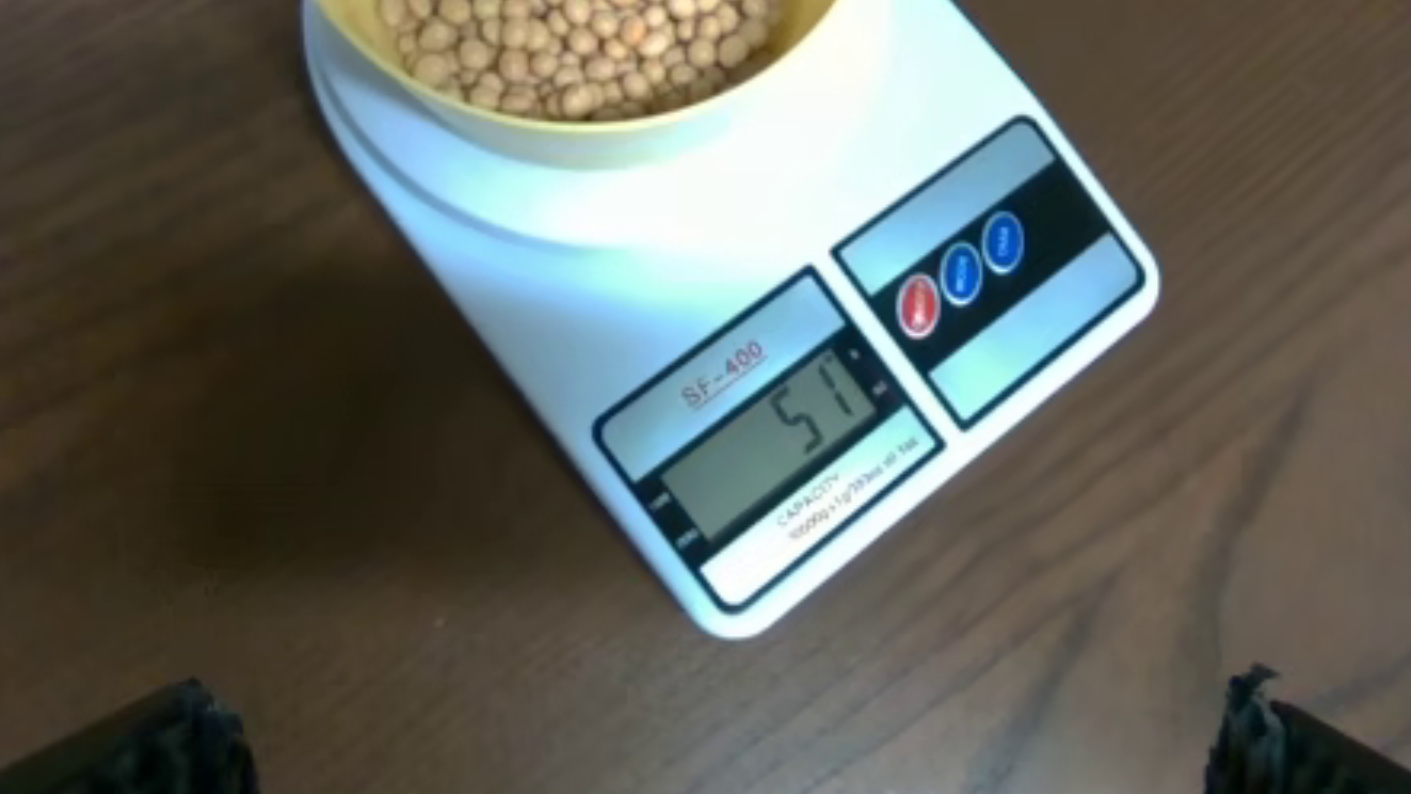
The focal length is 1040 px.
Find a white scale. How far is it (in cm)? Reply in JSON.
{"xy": [782, 312], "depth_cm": 24.9}
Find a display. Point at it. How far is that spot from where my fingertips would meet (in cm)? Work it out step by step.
Where the fingertips would meet: at (730, 762), depth ≈ 9.5 cm
Display: at (811, 411), depth ≈ 24.8 cm
Forward = object depth - fingertip depth = 24.8 - 9.5 = 15.3 cm
Right of the fingertips ≈ 1.8 cm
Down from the fingertips ≈ -3.0 cm
Total distance = √(forward² + right² + down²) = √(15.3² + 1.8² + (-3.0)²) = 15.7 cm
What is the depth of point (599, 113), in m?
0.224
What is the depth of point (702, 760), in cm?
24.5
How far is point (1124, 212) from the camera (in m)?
0.293
